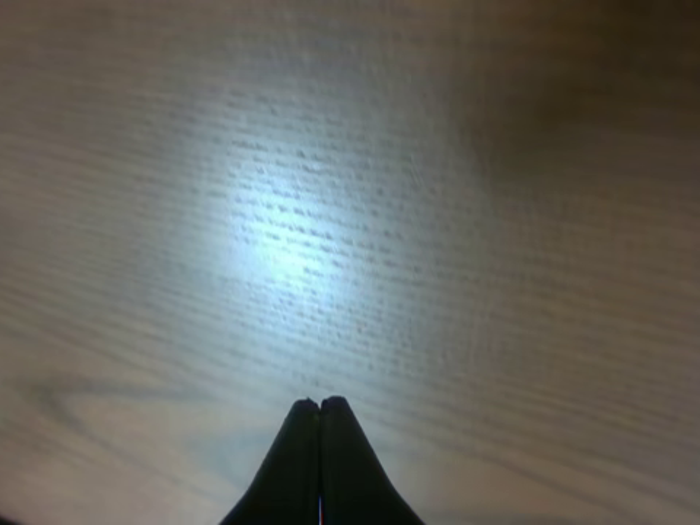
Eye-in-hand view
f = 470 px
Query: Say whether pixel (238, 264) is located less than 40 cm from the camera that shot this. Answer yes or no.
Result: Yes
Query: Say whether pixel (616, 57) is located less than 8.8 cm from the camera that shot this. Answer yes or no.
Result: No
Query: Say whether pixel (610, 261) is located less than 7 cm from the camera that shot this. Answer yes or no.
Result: No
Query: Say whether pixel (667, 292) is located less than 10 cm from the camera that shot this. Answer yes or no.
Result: No
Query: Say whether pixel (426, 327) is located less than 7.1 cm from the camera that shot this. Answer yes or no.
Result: No
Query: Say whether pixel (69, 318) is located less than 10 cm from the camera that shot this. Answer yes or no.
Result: No
